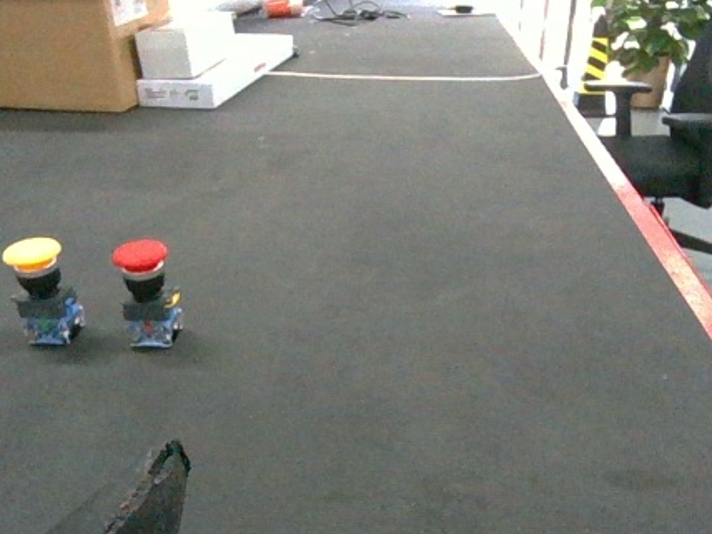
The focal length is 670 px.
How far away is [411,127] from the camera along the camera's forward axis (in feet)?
3.56

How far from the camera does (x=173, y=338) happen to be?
52.4cm

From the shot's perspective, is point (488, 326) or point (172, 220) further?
point (172, 220)

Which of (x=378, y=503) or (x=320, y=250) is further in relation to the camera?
(x=320, y=250)

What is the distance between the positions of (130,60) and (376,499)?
100.5 centimetres

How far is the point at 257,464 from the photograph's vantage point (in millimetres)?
404

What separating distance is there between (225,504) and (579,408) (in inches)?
9.56

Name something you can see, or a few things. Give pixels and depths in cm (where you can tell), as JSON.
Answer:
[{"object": "cardboard box", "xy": [0, 5]}, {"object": "yellow-capped push button", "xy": [40, 293], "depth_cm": 50.9}, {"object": "red-capped push button", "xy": [145, 296], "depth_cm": 50.2}]

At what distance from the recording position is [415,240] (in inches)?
27.88

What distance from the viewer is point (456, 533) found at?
35.2 centimetres

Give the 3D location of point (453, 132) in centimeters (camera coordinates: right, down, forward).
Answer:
(15.4, -21.1, 106.5)

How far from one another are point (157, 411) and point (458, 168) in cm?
58.5

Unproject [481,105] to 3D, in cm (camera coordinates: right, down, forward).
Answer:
(22.4, -28.5, 120.1)

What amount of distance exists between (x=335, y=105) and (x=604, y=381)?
33.36 inches

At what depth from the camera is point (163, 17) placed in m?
1.27

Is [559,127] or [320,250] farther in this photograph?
[559,127]

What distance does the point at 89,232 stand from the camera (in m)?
0.74

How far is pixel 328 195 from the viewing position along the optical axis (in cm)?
82.9
